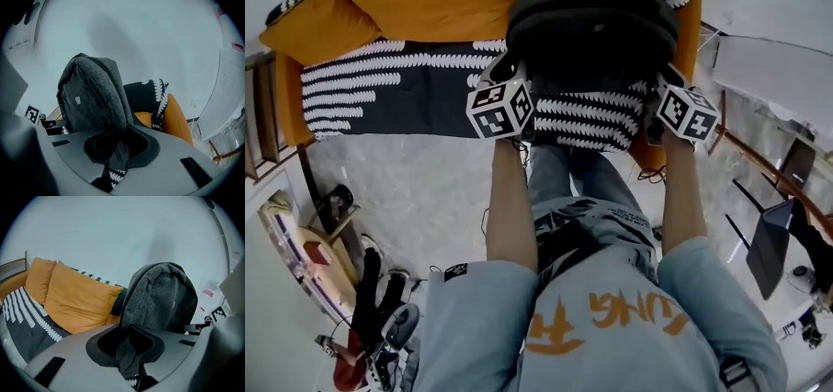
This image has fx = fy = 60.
How far does the camera sit from the point at (137, 46)?
A) 120 millimeters
B) 241 millimeters
B) 241 millimeters
Give the depth of the point at (165, 75) relative to the camera.
A) 1330 millimeters
B) 288 millimeters
C) 619 millimeters
D) 2855 millimeters
B) 288 millimeters
In three-dimensional space, how far apart are the point at (127, 71) and the point at (136, 58)?
A) 349 millimeters
B) 660 millimeters
C) 98 millimeters
D) 185 millimeters
C) 98 millimeters
I'm trying to tell which is farther from the camera, the point at (125, 70) or the point at (145, 66).
A) the point at (125, 70)
B) the point at (145, 66)
A) the point at (125, 70)
